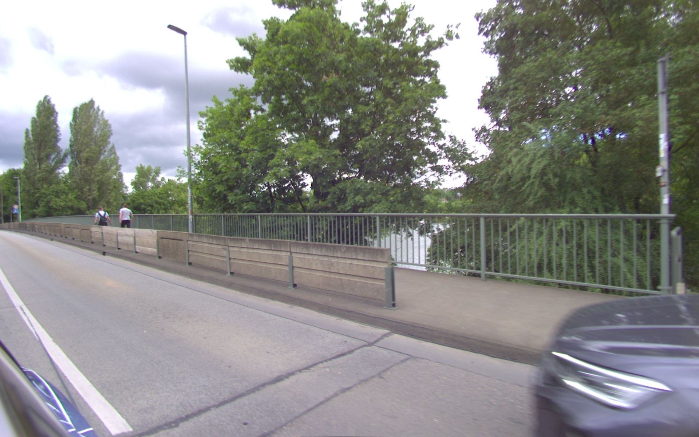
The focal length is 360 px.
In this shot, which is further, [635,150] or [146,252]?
[146,252]

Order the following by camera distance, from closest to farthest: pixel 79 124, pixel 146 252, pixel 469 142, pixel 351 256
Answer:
pixel 351 256, pixel 469 142, pixel 146 252, pixel 79 124

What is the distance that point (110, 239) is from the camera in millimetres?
14228

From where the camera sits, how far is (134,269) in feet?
30.7

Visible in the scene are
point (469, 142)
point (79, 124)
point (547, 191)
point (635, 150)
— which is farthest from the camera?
point (79, 124)

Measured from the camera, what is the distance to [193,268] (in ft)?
27.9

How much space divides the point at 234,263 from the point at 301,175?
20.8 ft

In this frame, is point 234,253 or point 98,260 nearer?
point 234,253

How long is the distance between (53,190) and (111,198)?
10.1m

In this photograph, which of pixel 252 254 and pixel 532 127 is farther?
pixel 532 127

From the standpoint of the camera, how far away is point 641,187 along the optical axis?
8.65 meters

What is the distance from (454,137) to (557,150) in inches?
170

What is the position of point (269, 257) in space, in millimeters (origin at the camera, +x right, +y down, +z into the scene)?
(-1394, 728, 6827)

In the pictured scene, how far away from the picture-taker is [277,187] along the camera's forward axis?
16614 mm

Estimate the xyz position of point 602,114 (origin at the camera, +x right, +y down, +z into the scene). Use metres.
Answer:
(5.02, -1.95, 7.06)

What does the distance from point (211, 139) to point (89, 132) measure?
83.7 metres

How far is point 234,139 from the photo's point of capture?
12.9m

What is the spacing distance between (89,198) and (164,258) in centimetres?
8403

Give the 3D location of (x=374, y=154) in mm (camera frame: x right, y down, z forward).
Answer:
(1009, -2045, 12221)

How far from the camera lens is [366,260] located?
5297 millimetres

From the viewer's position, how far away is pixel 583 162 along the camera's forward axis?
8.92m

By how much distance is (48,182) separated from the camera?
77575 mm

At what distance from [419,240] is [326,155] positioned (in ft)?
16.7
